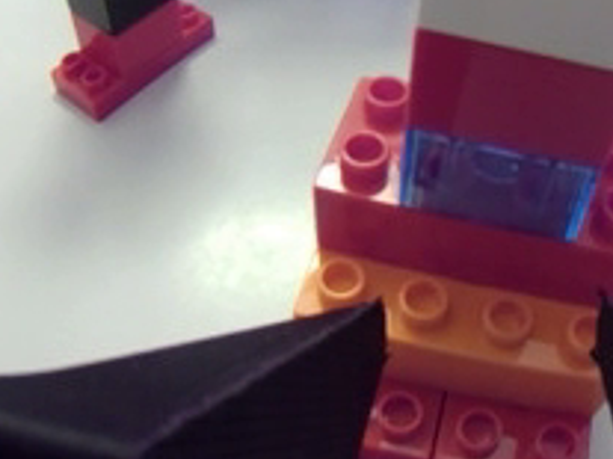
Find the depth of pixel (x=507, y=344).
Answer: Roughly 4.6 in
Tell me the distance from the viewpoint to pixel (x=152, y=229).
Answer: Roughly 8.3 in
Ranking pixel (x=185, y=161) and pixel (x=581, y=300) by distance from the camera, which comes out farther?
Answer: Pixel (x=185, y=161)
